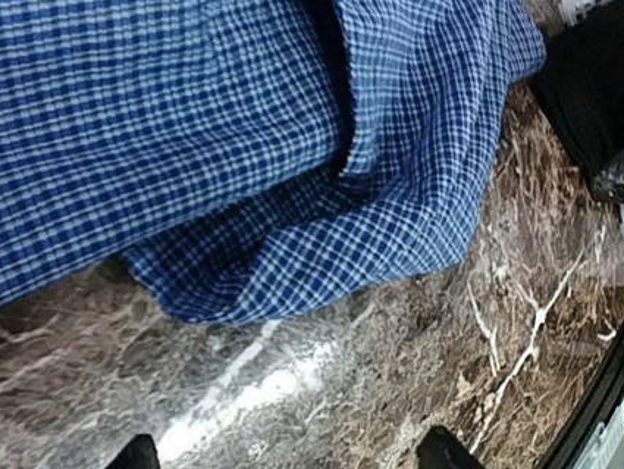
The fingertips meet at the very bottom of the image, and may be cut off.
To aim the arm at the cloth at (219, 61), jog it 26mm to the left and 56mm up.
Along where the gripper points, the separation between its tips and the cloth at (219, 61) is 126mm.
